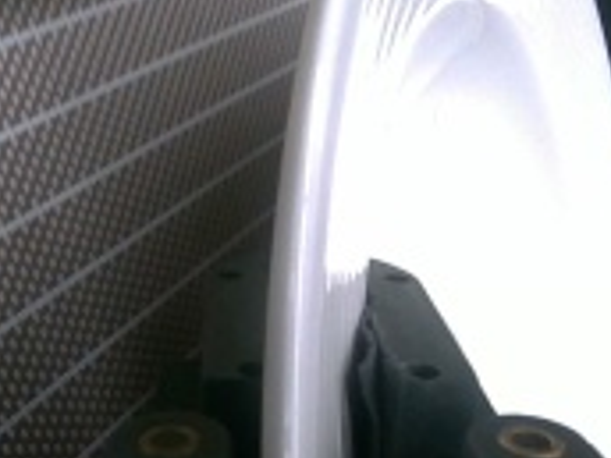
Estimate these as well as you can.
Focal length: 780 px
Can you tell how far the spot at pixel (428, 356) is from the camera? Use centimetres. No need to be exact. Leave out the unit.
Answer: 8
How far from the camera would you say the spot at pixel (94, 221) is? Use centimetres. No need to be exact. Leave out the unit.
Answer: 13
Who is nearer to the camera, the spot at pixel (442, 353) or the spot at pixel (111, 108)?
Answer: spot at pixel (442, 353)
